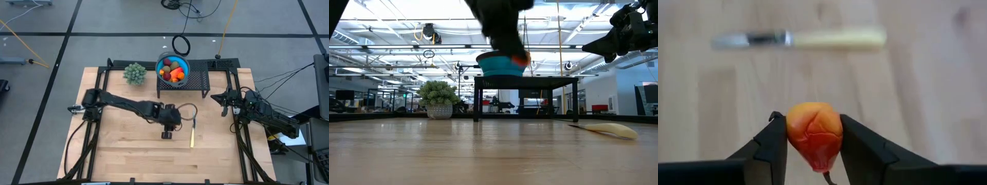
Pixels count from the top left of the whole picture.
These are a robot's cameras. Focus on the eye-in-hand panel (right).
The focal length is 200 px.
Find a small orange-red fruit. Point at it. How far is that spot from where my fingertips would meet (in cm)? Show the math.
Where the fingertips would meet: at (813, 121), depth ~ 11.0 cm
Small orange-red fruit: at (813, 132), depth ~ 8.8 cm
Ahead = object depth - fingertip depth = 8.8 - 11.0 = -2.2 cm
Right of the fingertips ~ -0.2 cm
Down from the fingertips ~ 0.1 cm
Distance = sqrt(ahead**2 + right**2 + down**2) = sqrt((-2.2)**2 + (-0.2)**2 + 0.1**2) = 2.2 cm
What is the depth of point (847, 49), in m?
0.24
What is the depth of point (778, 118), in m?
0.10
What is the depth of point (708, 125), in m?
0.23
